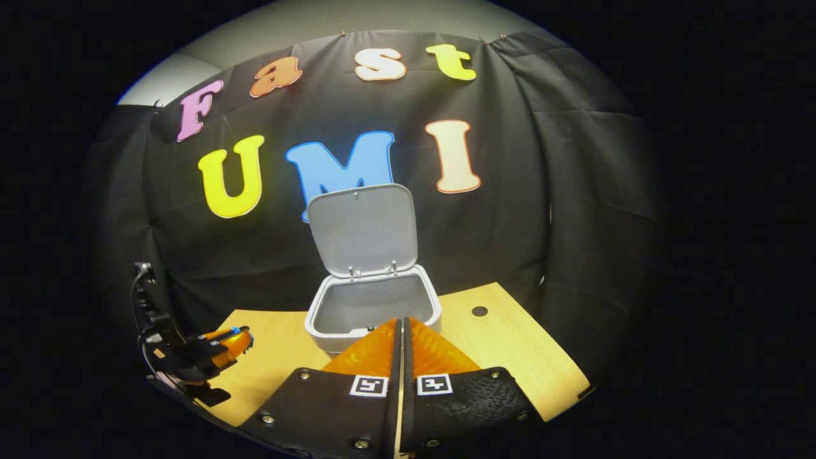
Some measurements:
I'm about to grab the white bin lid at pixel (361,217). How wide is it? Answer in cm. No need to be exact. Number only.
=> 20
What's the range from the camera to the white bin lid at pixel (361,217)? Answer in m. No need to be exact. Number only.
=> 0.36
